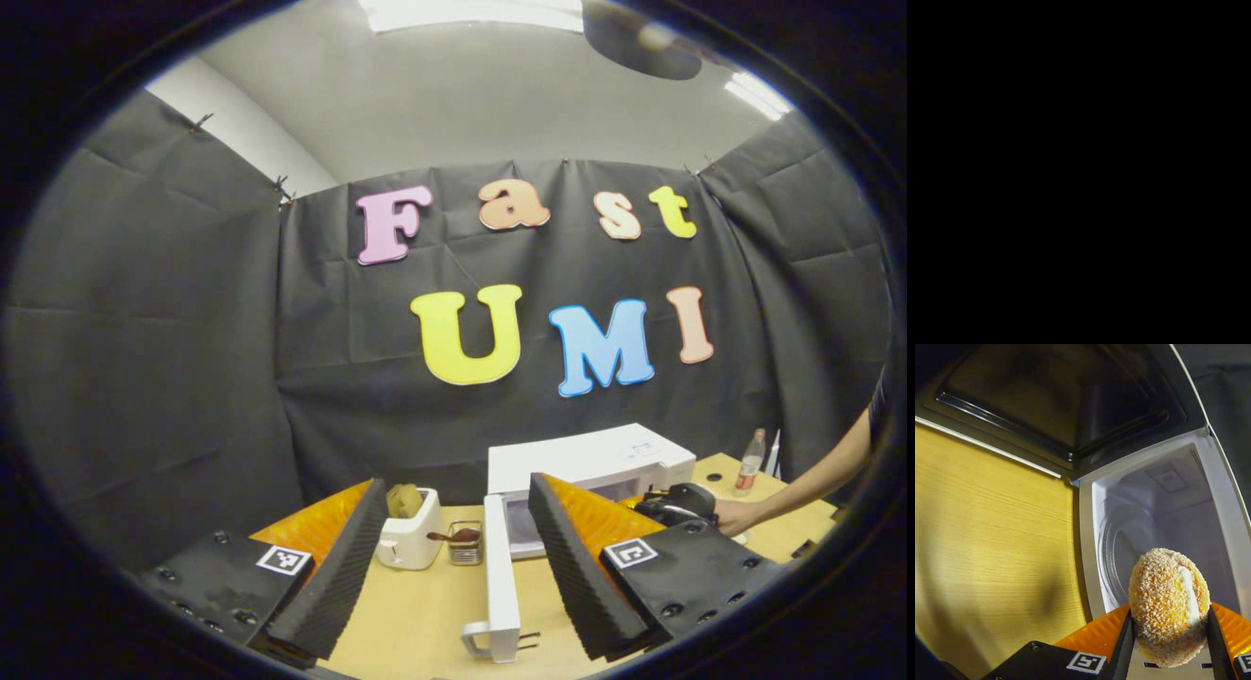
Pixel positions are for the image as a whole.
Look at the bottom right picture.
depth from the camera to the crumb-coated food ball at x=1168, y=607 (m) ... 0.097
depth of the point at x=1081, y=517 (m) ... 0.319
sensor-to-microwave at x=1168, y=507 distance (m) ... 0.430
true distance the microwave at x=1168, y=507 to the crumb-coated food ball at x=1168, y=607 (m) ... 0.375
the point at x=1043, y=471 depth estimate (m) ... 0.323
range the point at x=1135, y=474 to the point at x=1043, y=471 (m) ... 0.154
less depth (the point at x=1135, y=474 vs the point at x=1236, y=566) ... point at x=1236, y=566
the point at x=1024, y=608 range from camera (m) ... 0.217
